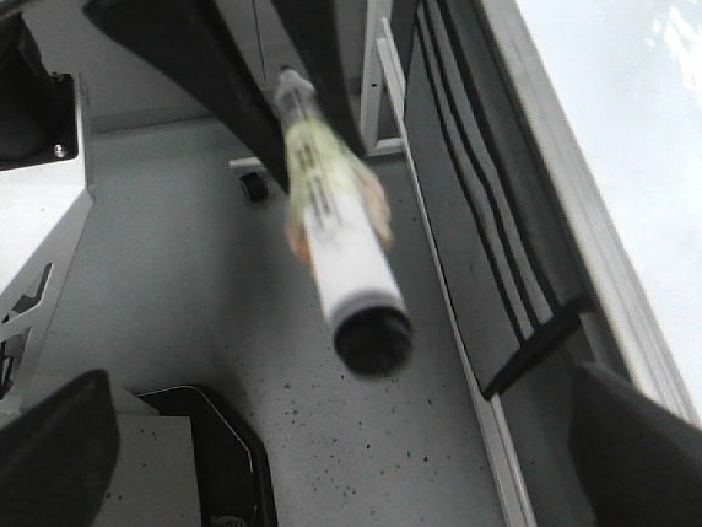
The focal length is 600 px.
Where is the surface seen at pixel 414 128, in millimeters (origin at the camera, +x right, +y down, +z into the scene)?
(78, -166, 735)

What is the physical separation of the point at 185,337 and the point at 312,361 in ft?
0.782

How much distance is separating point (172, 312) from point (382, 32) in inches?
24.78

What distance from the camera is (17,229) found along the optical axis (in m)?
0.428

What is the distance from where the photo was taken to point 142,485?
68.8 cm

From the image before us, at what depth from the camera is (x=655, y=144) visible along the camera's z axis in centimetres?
29.1

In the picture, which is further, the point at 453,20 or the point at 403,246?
the point at 403,246

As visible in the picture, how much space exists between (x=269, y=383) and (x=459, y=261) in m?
0.549

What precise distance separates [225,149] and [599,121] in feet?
3.554

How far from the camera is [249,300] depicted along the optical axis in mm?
1148

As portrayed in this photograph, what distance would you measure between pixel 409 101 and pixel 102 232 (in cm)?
74.8

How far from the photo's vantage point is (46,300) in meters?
0.477

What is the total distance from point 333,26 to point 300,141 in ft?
0.094

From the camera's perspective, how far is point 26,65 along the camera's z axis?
1.246 feet

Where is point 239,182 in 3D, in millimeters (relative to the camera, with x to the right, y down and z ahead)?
(-233, -170, 1254)

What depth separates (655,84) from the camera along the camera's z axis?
0.295 m

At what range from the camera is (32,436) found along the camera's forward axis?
3.43 inches

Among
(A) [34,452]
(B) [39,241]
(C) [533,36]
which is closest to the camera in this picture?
(A) [34,452]

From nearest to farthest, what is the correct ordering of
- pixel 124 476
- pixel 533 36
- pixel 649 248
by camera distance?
pixel 649 248 → pixel 533 36 → pixel 124 476

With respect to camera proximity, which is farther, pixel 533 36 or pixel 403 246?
pixel 403 246

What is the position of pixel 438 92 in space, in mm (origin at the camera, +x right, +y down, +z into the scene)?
(89, -172, 604)

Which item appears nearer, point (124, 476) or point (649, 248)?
point (649, 248)

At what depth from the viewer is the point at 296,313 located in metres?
1.138
